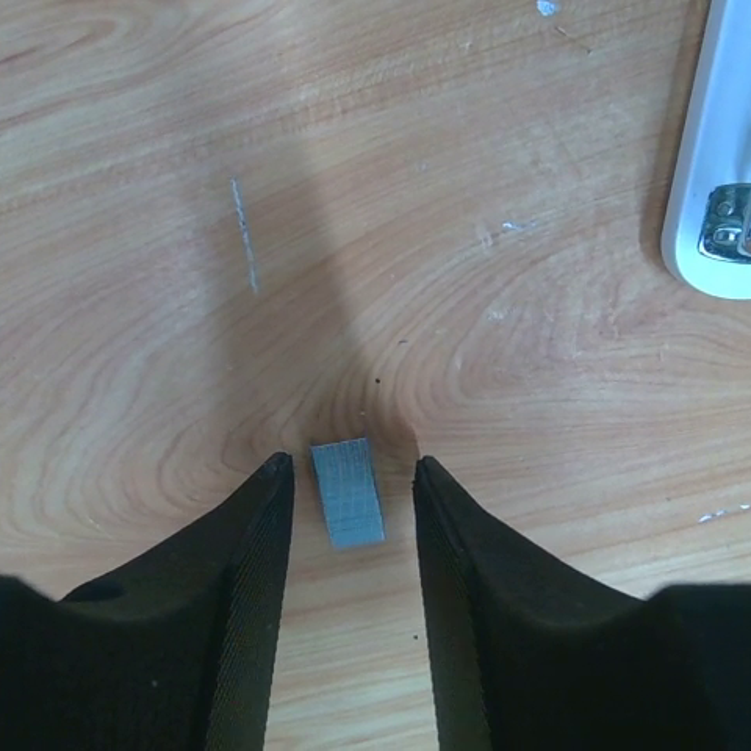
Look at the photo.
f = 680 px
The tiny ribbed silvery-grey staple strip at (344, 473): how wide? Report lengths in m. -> Around 0.013 m
